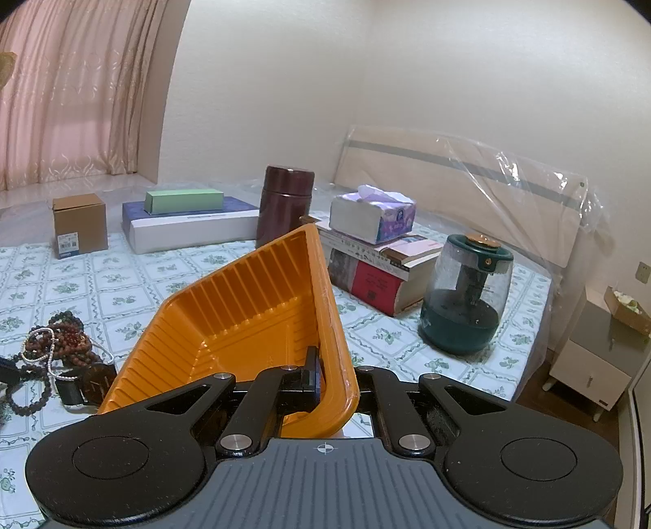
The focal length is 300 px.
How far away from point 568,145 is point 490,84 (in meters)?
0.554

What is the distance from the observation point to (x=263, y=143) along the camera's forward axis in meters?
1.572

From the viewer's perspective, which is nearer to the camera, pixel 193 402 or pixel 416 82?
pixel 193 402

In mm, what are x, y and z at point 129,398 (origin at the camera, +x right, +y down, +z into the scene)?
(-151, 91, 186)

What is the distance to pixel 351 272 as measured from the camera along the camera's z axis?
528 mm

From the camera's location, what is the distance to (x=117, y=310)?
1.161 feet

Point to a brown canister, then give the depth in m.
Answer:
[286,206], 0.621 m

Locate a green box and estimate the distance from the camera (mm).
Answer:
(184,202), 649 mm

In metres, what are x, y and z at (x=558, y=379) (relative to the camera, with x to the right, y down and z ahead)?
(1.077, 0.455, 1.042)

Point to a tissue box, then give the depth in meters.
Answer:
(372,214), 0.459 meters

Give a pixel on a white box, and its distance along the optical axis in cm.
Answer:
(191, 228), 60.1 cm

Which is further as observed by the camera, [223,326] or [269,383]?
[223,326]

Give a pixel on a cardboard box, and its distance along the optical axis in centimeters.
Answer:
(80,225), 46.0 centimeters

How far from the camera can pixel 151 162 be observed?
1349 mm

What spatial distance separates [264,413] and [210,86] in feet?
5.281

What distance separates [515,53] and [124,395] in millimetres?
2042

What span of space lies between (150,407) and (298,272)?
0.274 metres

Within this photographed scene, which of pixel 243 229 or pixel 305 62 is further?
pixel 305 62

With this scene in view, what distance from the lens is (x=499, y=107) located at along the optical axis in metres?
1.260

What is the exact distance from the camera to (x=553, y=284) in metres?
1.170

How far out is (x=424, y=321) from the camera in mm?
429

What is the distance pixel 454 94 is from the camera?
4.654 ft
